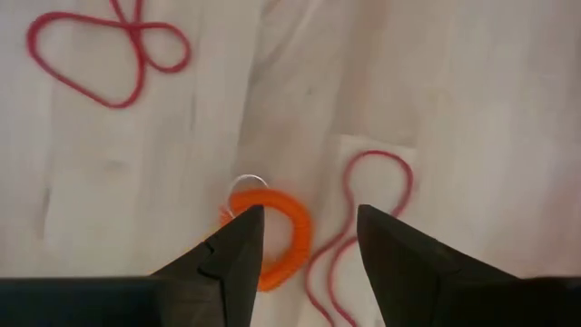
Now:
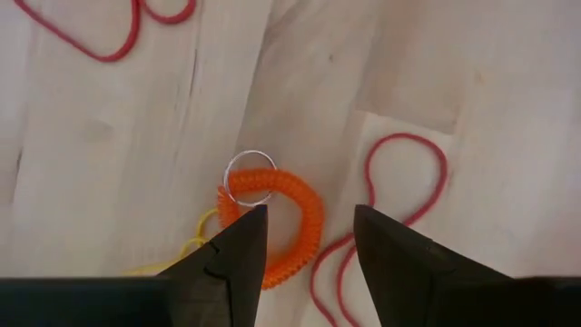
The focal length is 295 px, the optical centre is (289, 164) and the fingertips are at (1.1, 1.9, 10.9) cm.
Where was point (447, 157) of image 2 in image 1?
[412, 168]
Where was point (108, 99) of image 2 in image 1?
[121, 139]
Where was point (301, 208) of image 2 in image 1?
[292, 220]
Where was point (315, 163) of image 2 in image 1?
[301, 181]
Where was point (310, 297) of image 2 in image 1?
[305, 298]
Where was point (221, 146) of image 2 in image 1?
[220, 173]
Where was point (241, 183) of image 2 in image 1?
[239, 203]
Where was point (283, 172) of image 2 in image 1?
[275, 190]
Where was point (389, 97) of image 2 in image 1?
[359, 120]
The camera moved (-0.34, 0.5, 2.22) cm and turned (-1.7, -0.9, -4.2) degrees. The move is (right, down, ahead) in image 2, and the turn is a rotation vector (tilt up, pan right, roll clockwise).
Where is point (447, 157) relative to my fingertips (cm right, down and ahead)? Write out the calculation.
Match in image 1: (412, 168)
Lens distortion: small
Without the rotation = (412, 168) rotated by (1.7, 0.9, 4.2) degrees = (417, 168)
Parallax in x = 417 - 447 = -30 px
Pixels from centre = 417 - 289 = 128 px
Depth = (focal length * move right - pixels from centre * move ahead) / parallax = (295 * (-0.34) - 128 * 2.22) / (-30) = (-100.3 - 284.16) / (-30) = -384.46 / (-30) = 12.8 cm
Right of the camera = (x - centre x) * depth / focal length = (447 - 289) * 12.8 / 295 = 6.9 cm
Down from the camera = (y - centre y) * depth / focal length = (157 - 164) * 12.8 / 295 = -0.3 cm
Offset = (right, down, depth) - fingertips = (6.9, -0.3, 12.8) - (1.1, 1.9, 10.9) = (5.8, -2.2, 1.9) cm
Would closing now pinch that exact spot? no
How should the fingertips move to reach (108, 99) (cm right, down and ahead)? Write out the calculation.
Match in image 1: (121, 139)
Lens distortion: small
Without the rotation = (121, 139) rotated by (1.7, 0.9, 4.2) degrees = (129, 118)
Parallax in x = 129 - 108 = 21 px
Pixels from centre = 129 - 289 = -160 px
Depth = (focal length * move right - pixels from centre * move ahead) / parallax = (295 * (-0.34) - (-160) * 2.22) / 21 = (-100.3 - (-355.2)) / 21 = 254.9 / 21 = 12.1 cm
Right of the camera = (x - centre x) * depth / focal length = (108 - 289) * 12.1 / 295 = -7.4 cm
Down from the camera = (y - centre y) * depth / focal length = (99 - 164) * 12.1 / 295 = -2.7 cm
Offset = (right, down, depth) - fingertips = (-7.4, -2.7, 12.1) - (1.1, 1.9, 10.9) = (-8.5, -4.6, 1.2) cm
Would closing now pinch that exact spot? no
